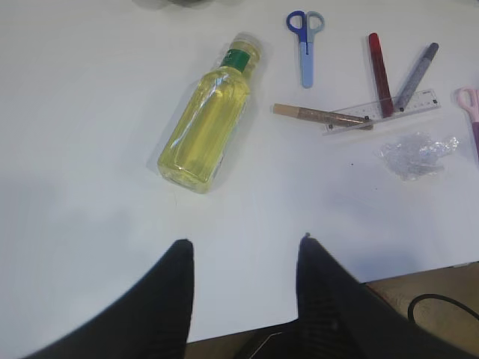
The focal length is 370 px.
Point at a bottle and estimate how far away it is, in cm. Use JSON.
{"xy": [190, 158], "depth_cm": 38.4}
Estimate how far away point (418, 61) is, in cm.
52.1
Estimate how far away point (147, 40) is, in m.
0.50
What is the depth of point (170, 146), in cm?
39.0
